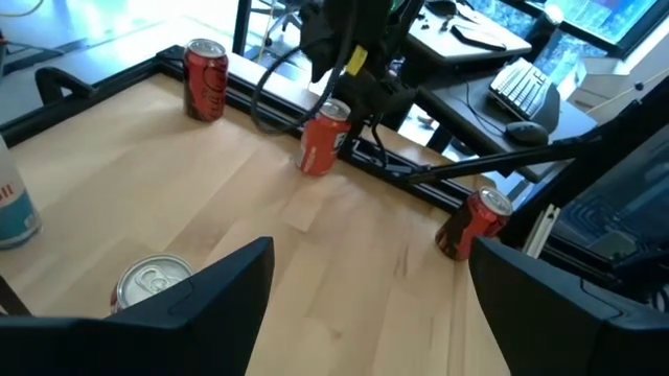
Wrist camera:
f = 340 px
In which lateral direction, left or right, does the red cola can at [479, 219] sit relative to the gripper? right
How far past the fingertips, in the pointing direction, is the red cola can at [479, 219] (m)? 0.350
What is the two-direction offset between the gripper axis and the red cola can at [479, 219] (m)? 0.194 right, then 0.150 down
